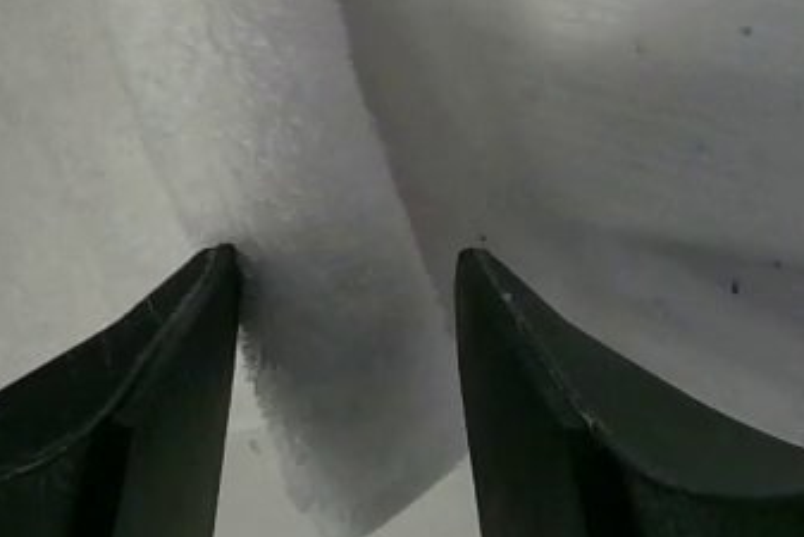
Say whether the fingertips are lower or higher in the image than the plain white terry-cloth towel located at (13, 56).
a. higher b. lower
b
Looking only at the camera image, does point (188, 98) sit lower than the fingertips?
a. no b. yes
a
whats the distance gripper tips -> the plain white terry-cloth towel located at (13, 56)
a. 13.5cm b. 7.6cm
a
